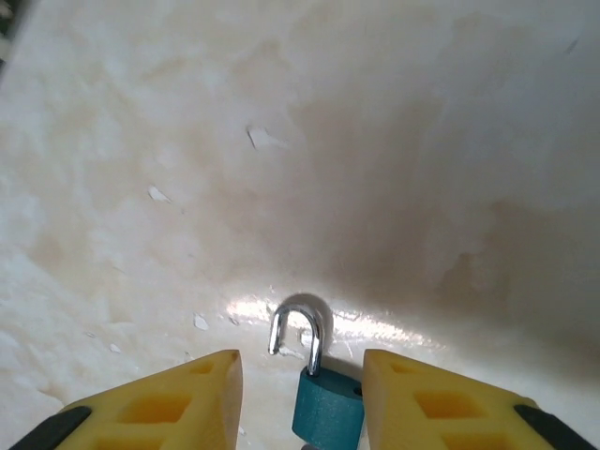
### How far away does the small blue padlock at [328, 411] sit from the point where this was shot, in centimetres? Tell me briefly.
The camera sees the small blue padlock at [328, 411] at a depth of 12.2 centimetres.

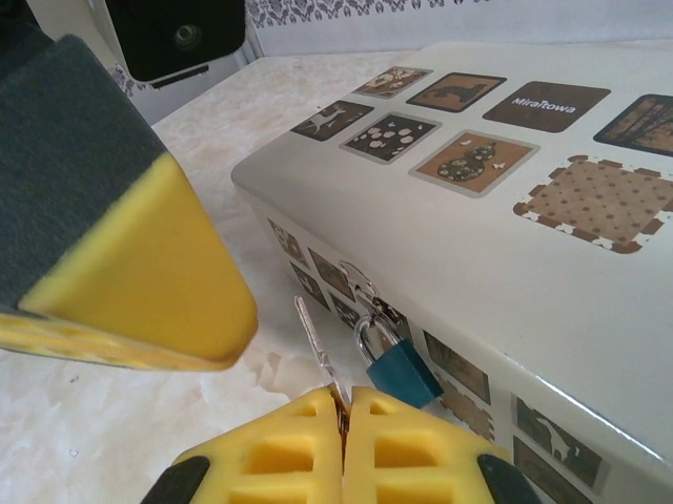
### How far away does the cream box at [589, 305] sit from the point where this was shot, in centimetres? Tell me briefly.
The camera sees the cream box at [589, 305] at a depth of 10.6 centimetres.

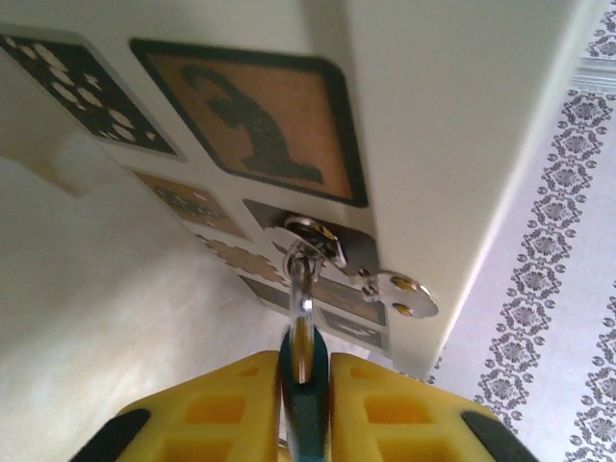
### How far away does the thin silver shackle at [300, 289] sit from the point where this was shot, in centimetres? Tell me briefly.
The camera sees the thin silver shackle at [300, 289] at a depth of 7.5 centimetres.

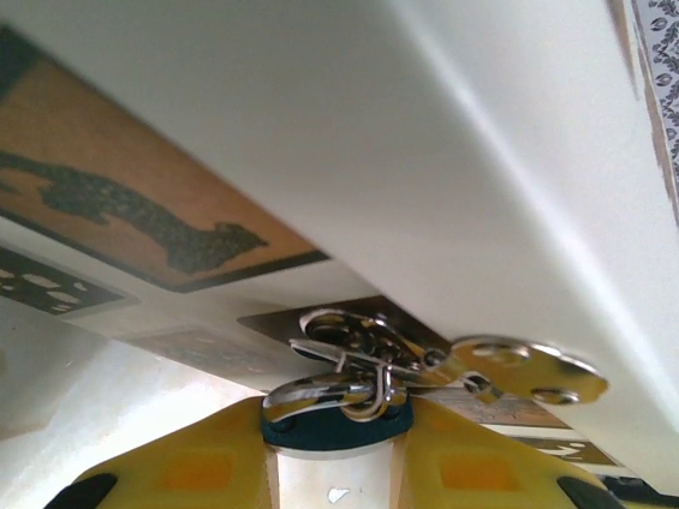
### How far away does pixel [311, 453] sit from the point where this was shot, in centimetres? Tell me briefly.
The camera sees pixel [311, 453] at a depth of 7.4 centimetres.

